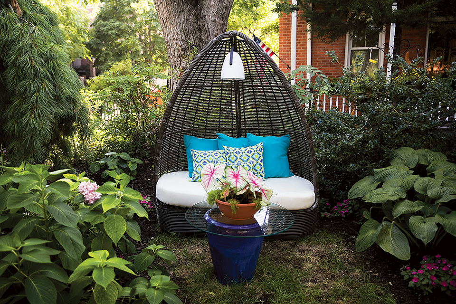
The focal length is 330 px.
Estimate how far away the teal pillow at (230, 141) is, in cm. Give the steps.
Opposite edges: (218, 141), (247, 138)
True size ≈ 29.8 cm
Size in the image = sqrt((247 - 218)^2 + (141 - 138)^2) = 29 px
Distance from the camera = focal length * true size / size in the image = 330 * 29.8 / 29 = 339.1 cm
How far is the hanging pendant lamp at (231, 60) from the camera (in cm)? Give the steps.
Opposite edges: (232, 35), (232, 79)
True size ≈ 35.7 cm
Size in the image = 79 - 35 = 44 px
Distance from the camera = focal length * true size / size in the image = 330 * 35.7 / 44 = 267.8 cm
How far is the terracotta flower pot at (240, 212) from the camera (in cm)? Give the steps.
Opposite edges: (217, 206), (258, 209)
True size ≈ 25.9 cm
Size in the image = sqrt((258 - 217)^2 + (209 - 206)^2) = 41 px
Distance from the camera = focal length * true size / size in the image = 330 * 25.9 / 41 = 208.5 cm
